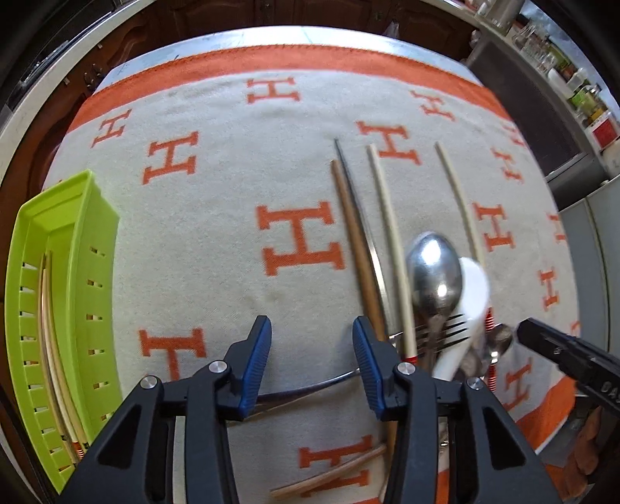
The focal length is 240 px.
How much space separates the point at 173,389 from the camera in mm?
68

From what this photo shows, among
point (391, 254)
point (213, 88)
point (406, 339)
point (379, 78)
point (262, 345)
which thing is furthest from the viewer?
point (379, 78)

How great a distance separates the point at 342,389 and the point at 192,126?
0.723 feet

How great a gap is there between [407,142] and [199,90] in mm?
200

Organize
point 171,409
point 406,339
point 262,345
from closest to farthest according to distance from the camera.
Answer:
point 171,409 → point 262,345 → point 406,339

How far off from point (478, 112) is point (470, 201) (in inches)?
7.23

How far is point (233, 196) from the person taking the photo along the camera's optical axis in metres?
0.144

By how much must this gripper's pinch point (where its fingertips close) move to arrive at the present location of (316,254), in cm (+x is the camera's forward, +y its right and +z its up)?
(1.0, 0.5, 3.9)

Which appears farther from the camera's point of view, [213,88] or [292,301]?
[213,88]

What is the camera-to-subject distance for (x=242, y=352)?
0.089 metres

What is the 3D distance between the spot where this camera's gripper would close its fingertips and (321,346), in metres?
0.015

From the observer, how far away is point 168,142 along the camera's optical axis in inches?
5.94

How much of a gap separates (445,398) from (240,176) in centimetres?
16.5

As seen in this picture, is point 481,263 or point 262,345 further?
point 481,263

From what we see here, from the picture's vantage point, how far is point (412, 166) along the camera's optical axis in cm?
16.6

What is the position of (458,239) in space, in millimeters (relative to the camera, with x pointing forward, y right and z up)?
(154, 113, 17)

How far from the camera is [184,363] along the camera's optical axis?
11.7cm

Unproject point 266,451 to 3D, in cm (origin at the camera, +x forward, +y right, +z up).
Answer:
(10.8, -2.5, -11.3)

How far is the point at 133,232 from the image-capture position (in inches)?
5.17

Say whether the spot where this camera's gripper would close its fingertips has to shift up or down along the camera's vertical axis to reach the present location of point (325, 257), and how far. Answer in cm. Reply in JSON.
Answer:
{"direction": "up", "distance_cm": 3.8}

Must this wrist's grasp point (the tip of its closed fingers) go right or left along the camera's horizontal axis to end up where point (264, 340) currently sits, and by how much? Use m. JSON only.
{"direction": "left", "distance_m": 0.020}

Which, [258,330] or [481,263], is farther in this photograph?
[481,263]

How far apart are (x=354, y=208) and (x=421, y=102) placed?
0.563 feet

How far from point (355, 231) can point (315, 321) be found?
0.194 feet

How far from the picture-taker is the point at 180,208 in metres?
0.139

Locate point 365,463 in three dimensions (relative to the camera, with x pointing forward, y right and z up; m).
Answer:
(0.110, 0.037, -0.130)

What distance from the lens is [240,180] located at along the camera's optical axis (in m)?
0.147
